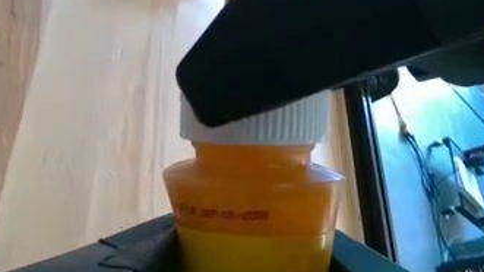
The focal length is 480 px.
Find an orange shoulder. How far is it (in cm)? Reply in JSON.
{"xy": [253, 218], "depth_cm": 7.9}
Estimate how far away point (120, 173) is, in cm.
26.1
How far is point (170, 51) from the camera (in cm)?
32.5
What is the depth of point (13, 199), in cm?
21.3
